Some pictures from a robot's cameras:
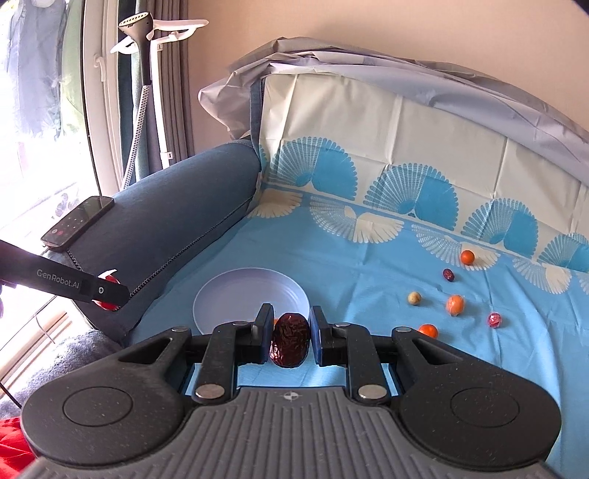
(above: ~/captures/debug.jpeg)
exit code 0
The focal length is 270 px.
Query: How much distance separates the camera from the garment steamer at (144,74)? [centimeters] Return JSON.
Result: {"estimate_cm": 66.3}
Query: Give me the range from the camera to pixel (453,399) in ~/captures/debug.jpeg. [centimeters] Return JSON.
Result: {"estimate_cm": 4.9}
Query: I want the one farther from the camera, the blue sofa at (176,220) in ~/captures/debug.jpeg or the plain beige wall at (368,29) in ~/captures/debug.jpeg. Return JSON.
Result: {"estimate": "plain beige wall"}
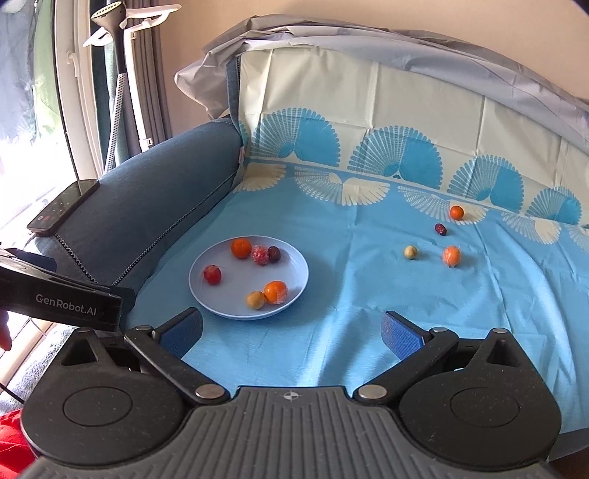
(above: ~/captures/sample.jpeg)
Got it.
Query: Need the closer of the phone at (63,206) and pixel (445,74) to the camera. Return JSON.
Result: {"estimate": "phone at (63,206)"}
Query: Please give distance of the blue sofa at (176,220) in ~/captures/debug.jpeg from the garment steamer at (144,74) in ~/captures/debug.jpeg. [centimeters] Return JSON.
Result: {"estimate_cm": 57.6}
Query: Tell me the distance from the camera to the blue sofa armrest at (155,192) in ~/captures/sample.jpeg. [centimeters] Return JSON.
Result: {"estimate_cm": 47.7}
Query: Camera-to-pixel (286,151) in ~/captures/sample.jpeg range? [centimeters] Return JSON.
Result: {"estimate_cm": 76.5}
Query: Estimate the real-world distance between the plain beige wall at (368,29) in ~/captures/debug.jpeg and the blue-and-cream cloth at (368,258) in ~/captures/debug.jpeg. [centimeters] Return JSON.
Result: {"estimate_cm": 72.3}
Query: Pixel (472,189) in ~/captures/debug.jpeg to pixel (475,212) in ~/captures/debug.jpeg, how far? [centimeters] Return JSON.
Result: {"estimate_cm": 6.5}
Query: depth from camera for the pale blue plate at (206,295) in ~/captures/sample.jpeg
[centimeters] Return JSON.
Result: {"estimate_cm": 42.5}
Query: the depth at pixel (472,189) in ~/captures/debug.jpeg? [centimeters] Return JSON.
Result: {"estimate_cm": 62.9}
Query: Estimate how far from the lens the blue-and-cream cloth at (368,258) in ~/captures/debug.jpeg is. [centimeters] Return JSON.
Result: {"estimate_cm": 61.4}
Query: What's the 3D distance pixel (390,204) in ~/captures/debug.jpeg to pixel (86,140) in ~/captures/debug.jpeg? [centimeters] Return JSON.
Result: {"estimate_cm": 122.4}
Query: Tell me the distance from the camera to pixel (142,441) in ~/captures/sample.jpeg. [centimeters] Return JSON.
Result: {"estimate_cm": 3.6}
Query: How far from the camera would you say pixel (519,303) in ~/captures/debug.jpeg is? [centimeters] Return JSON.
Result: {"estimate_cm": 47.1}
